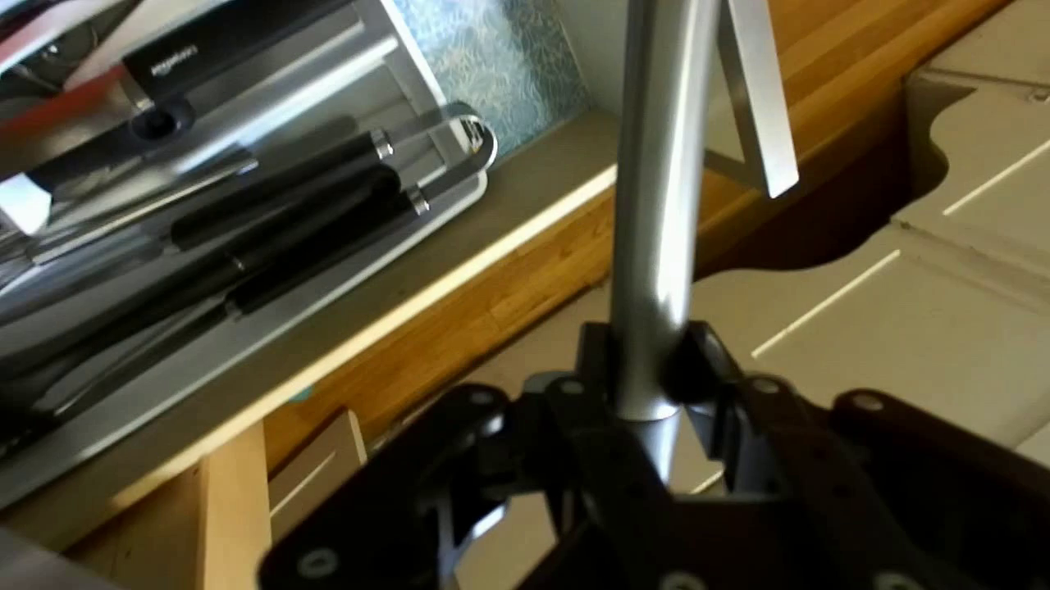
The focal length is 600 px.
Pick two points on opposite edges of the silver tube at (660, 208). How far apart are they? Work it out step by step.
Physical size ≈ 2.0 cm
Edges: (615, 204), (698, 213)
Apparent size = √((698 - 615)² + (213 - 204)²) = 83 px
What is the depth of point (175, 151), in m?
0.34
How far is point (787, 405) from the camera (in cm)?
12.1
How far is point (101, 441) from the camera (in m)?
0.37
